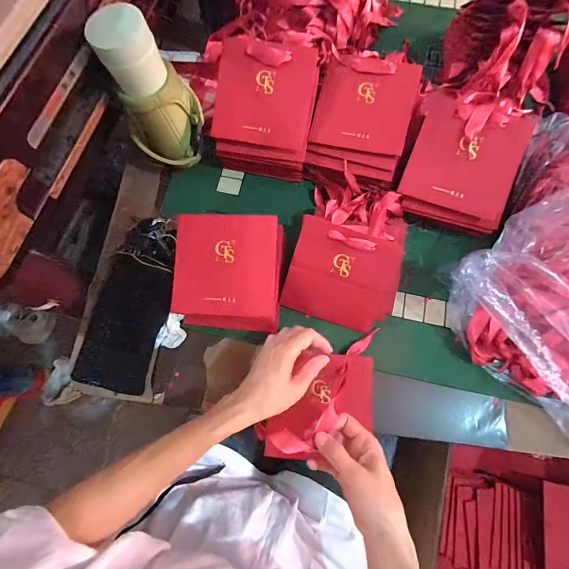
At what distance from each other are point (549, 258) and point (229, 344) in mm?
436

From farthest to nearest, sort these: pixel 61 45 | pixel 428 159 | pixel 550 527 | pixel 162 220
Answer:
1. pixel 550 527
2. pixel 162 220
3. pixel 428 159
4. pixel 61 45

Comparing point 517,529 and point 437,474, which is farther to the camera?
point 517,529

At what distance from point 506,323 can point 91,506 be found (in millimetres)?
495

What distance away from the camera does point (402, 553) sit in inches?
12.26

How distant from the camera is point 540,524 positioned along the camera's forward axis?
586 millimetres

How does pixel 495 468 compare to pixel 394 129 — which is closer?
pixel 394 129

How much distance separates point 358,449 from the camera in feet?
1.20

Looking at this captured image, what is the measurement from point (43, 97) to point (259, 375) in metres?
0.38

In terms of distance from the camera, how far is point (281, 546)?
0.42 m

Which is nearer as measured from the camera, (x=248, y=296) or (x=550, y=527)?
(x=248, y=296)

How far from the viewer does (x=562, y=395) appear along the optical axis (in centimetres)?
38.6

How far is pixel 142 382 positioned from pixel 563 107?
0.81 meters

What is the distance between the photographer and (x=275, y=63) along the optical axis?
460 mm

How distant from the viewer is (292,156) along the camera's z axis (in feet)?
1.64

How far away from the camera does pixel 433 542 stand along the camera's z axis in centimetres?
47.6

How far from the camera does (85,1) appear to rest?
1.183 feet

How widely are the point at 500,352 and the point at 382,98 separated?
401 millimetres

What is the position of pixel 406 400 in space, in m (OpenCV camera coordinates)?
(0.207, 0.196, 0.552)

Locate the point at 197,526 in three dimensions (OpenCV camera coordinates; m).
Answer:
(-0.110, 0.306, 0.417)

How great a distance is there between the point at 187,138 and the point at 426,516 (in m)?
0.68

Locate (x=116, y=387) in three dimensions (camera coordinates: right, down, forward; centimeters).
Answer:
(-23.7, 14.5, 46.4)

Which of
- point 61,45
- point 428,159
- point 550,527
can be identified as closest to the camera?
point 61,45
